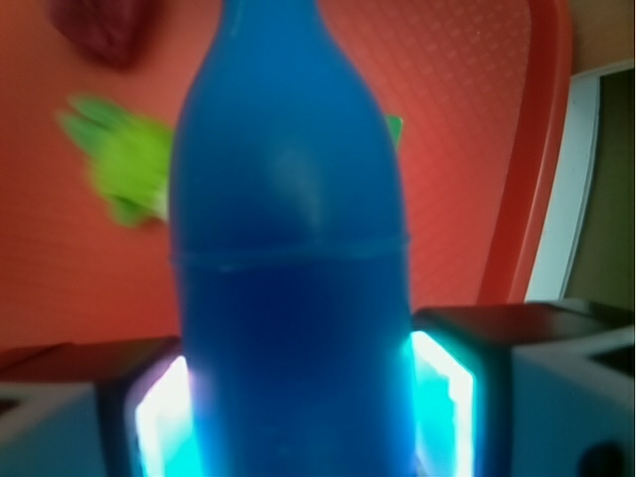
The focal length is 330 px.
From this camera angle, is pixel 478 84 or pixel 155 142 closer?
pixel 155 142

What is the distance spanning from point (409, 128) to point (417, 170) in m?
0.02

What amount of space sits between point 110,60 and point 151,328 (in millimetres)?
136

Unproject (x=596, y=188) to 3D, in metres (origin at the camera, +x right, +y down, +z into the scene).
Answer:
(0.178, -0.033, 0.182)

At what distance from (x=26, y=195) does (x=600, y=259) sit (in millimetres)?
317

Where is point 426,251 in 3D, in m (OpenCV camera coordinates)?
(0.068, 0.005, 0.179)

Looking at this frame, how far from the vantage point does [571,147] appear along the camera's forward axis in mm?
181

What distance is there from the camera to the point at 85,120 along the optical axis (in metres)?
0.13

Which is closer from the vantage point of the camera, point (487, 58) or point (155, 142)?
point (155, 142)

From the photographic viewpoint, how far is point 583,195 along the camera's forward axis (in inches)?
7.34

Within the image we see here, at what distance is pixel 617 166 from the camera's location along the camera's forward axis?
17.0 cm

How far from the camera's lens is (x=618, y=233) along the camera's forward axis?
168 millimetres

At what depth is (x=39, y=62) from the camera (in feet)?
0.47

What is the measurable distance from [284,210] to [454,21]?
0.17m

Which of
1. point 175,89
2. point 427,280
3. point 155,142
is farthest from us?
point 427,280

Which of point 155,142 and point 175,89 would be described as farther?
point 175,89

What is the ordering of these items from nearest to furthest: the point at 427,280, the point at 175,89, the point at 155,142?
the point at 155,142, the point at 175,89, the point at 427,280

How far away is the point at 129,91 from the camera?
15.1 centimetres

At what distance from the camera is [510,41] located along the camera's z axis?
16.5cm

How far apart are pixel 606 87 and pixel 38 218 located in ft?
1.08

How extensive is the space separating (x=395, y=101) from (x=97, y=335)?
7.85 inches

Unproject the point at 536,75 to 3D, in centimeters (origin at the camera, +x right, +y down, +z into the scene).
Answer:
(12.6, -9.1, 16.4)

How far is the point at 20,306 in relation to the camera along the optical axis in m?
0.16
